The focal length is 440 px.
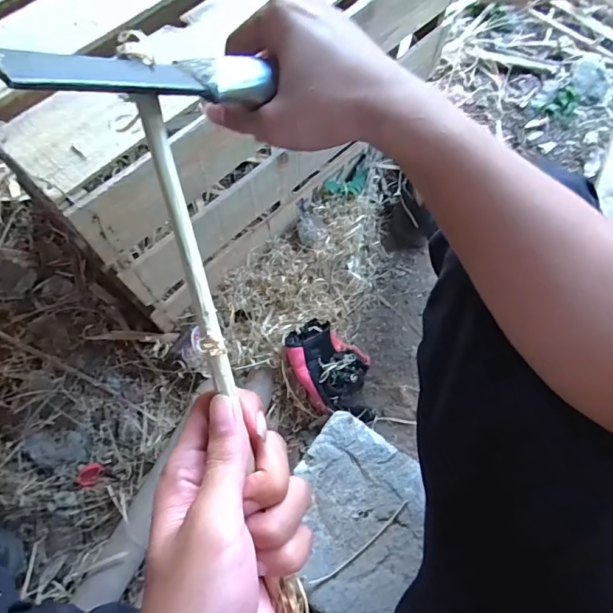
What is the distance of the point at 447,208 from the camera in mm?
262

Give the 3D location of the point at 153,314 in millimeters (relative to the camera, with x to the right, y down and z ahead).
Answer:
(-211, 11, 603)

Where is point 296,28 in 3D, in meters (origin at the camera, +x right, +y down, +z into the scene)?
(-0.006, -0.156, 0.245)

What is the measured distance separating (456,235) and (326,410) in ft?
1.279

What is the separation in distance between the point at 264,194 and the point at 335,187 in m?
0.171

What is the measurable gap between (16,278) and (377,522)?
25.51 inches

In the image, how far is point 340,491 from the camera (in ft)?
1.682

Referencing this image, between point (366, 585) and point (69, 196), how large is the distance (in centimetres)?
48.7

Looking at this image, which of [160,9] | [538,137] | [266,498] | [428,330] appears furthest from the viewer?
[538,137]

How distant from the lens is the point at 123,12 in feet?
1.416

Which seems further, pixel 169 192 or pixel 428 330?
pixel 428 330

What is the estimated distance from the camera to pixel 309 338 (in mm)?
603

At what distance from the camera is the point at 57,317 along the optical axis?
694 mm

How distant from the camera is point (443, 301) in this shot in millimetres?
342

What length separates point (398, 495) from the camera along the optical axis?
1.672ft

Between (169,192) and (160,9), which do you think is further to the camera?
(160,9)

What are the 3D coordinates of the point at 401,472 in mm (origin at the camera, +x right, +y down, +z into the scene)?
(113, 196, 517)

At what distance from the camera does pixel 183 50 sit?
41.9 centimetres

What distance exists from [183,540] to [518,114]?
0.946 m

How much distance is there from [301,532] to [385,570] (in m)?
0.328

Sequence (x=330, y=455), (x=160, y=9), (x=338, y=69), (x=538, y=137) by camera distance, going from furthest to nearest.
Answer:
1. (x=538, y=137)
2. (x=330, y=455)
3. (x=160, y=9)
4. (x=338, y=69)

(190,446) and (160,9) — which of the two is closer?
(190,446)

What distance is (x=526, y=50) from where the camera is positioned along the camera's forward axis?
36.17 inches
